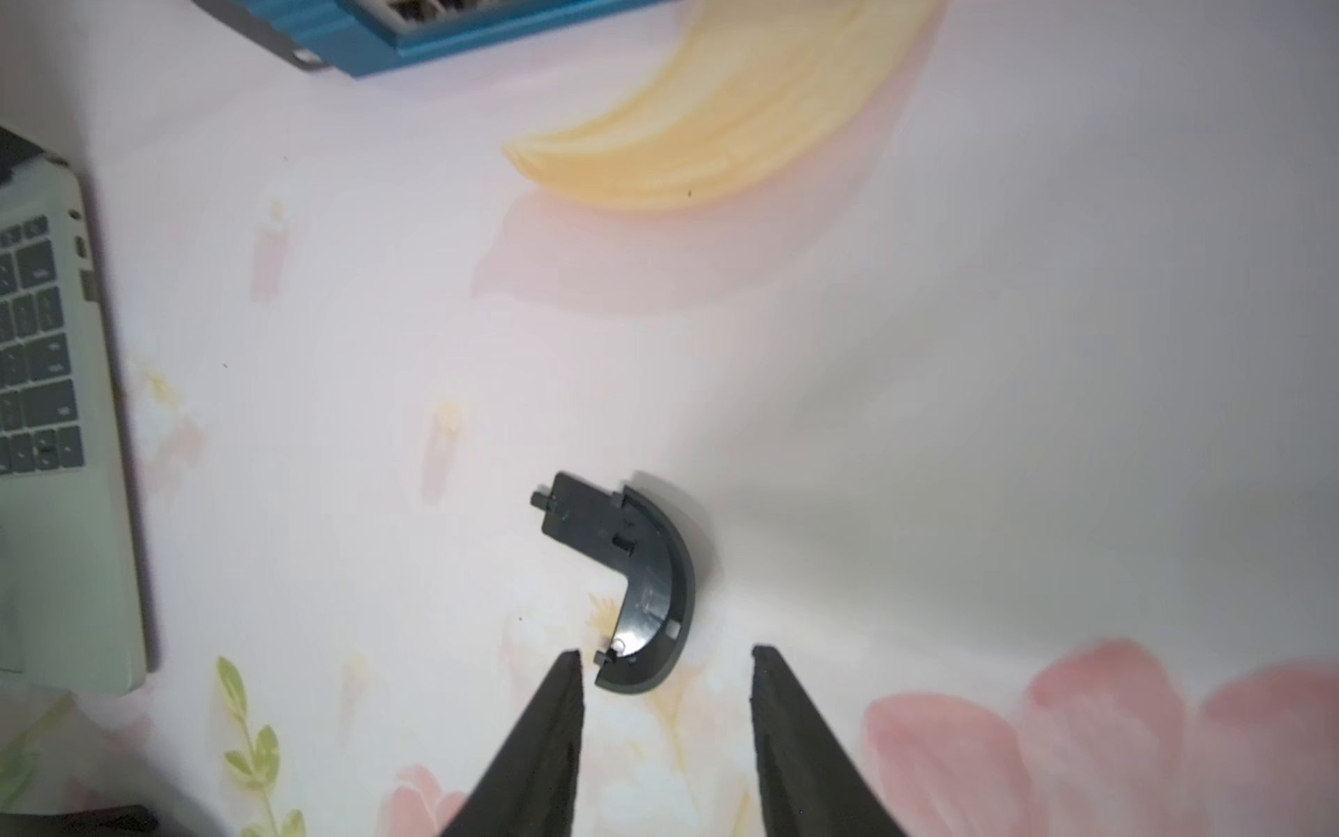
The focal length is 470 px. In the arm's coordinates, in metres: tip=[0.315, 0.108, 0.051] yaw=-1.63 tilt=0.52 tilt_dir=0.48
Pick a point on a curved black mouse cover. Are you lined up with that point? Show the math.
Curved black mouse cover: at (630, 573)
Spot straight below the gripper: (708, 593)
Gap right in the picture ≈ -0.022 m
Gap up in the picture ≈ 0.005 m
Picture right, in the arm's axes = (cos(yaw), sin(yaw)) = (cos(-1.63), sin(-1.63)) = (-0.059, -0.998)
Picture up, in the arm's axes = (-sin(yaw), cos(yaw)) = (0.998, -0.059)
Move = gap right × picture right + gap up × picture up = -0.022 × (-0.059, -0.998) + 0.005 × (0.998, -0.059) = (0.006, 0.022) m
New position = tip + move = (0.315, 0.108) + (0.006, 0.022) = (0.321, 0.130) m
Length of the move = √(0.006² + 0.022²) = 0.023 m
Lined up (within 0.02 m)? 0.023 ≥ 0.02, so no
